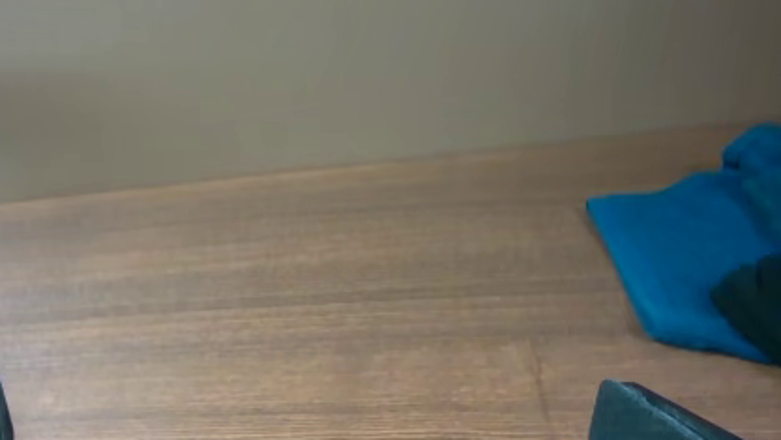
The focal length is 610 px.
Query: how far in front of the tool tip is the black cloth at pixel (780, 308), along the approach
(Unit: centimeters)
Result: 20.1 centimetres
Query: How far should you strafe to line up with the black cloth at pixel (780, 308)? (Unit: centimeters)
Result: Right 25.3 centimetres
